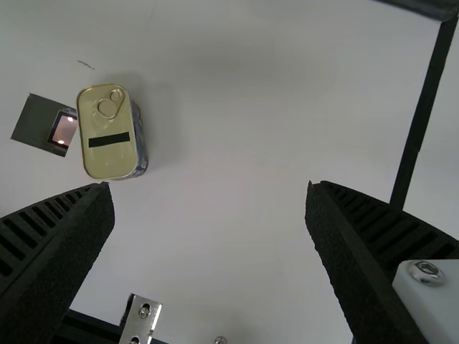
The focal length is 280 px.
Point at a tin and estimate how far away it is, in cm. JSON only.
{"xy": [113, 150], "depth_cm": 28.4}
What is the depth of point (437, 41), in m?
0.349
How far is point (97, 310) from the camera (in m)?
0.317
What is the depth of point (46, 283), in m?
0.070
